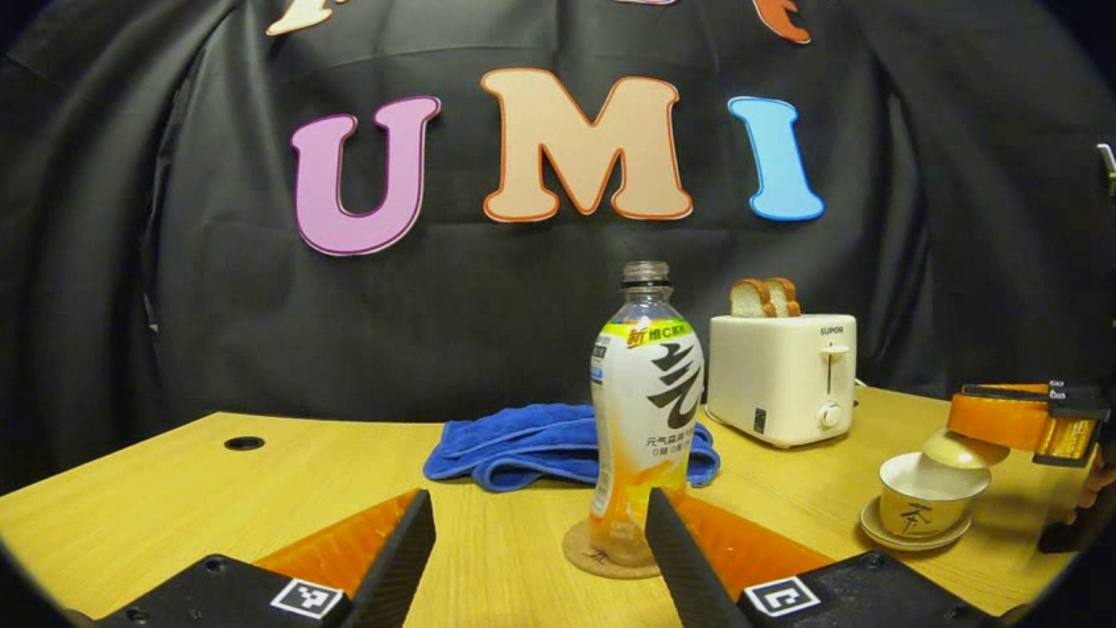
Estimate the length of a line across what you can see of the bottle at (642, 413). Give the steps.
Actual span ~ 5.4 cm
Endpoints: (593, 413), (694, 414)
Span in the image = sqrt((694 - 593)**2 + (414 - 413)**2) = 101 px
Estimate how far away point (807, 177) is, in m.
0.699
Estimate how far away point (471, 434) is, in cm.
43.7
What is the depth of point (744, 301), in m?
0.512
